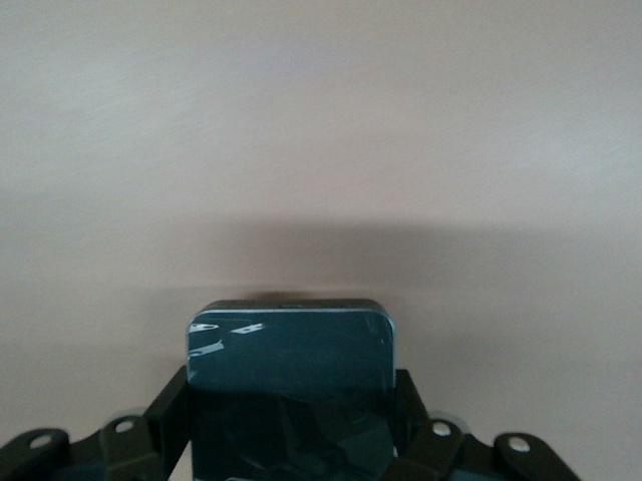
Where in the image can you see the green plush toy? No green plush toy visible
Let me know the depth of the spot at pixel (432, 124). 18 cm
